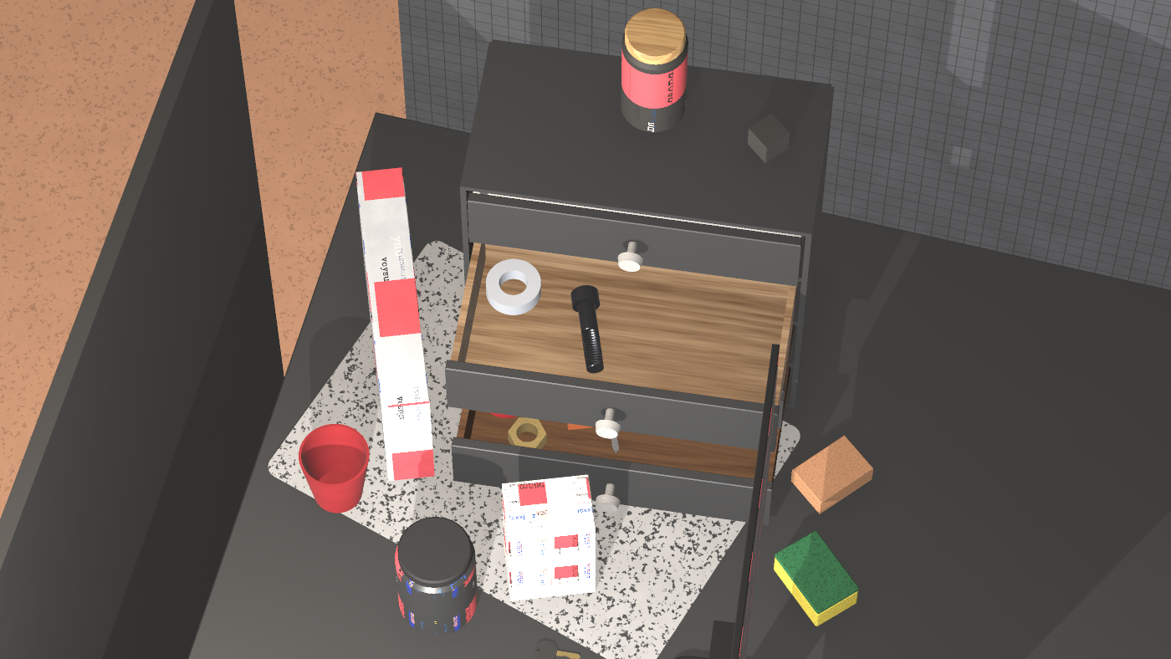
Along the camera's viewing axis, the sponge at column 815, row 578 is 4.49 meters out.
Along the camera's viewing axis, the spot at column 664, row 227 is 4.32 meters out.
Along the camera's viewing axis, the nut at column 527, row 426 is 4.61 meters out.
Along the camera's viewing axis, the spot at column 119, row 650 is 4.91 meters out.
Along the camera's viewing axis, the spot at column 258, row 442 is 5.46 meters out.
